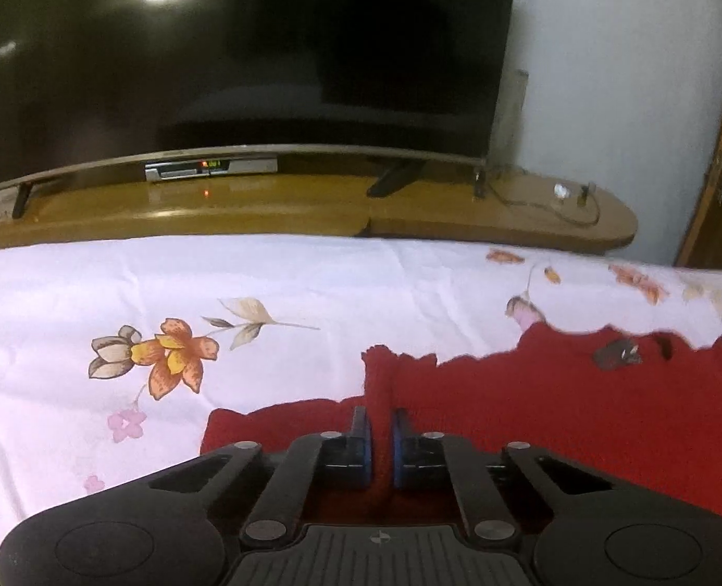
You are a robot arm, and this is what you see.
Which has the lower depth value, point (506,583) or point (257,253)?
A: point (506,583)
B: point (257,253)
A
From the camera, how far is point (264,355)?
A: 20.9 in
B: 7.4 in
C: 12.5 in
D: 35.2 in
B
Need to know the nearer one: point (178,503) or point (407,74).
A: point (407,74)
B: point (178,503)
B
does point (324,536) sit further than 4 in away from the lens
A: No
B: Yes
A
